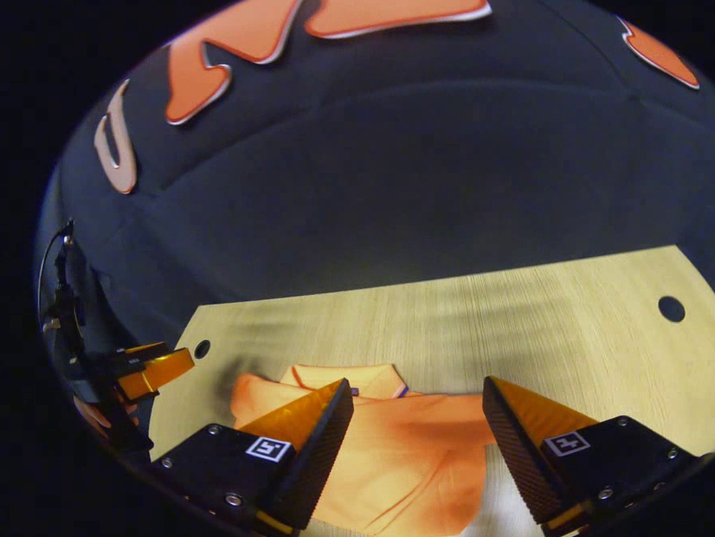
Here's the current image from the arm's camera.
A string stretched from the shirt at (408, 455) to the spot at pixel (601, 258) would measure 0.417 m.
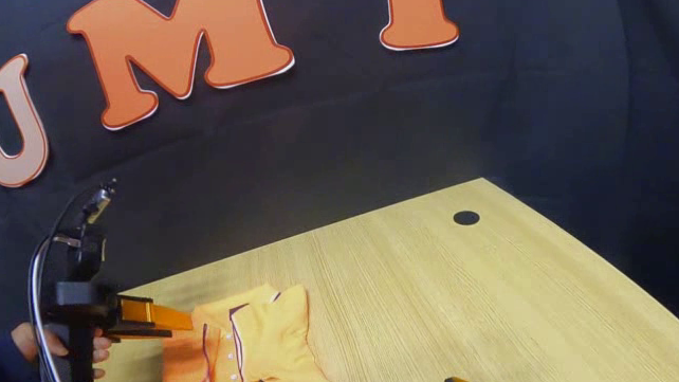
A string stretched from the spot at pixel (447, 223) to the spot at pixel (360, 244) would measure 0.177 m.
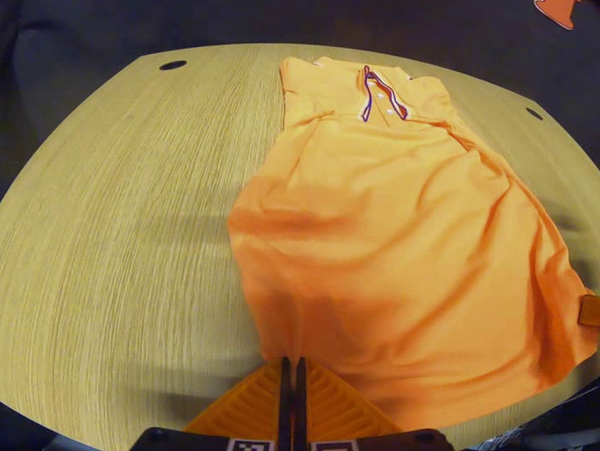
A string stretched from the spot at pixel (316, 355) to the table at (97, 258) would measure 0.181 m.
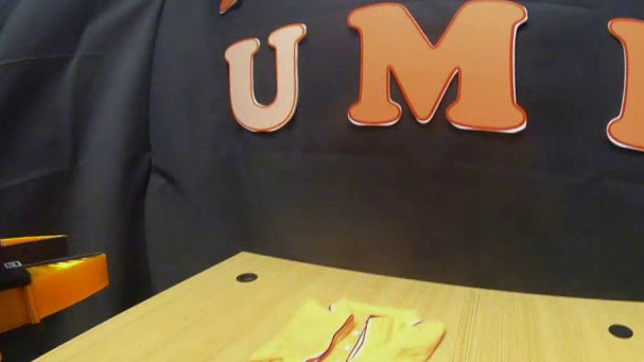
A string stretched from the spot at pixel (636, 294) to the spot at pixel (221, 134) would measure 1.108 m.
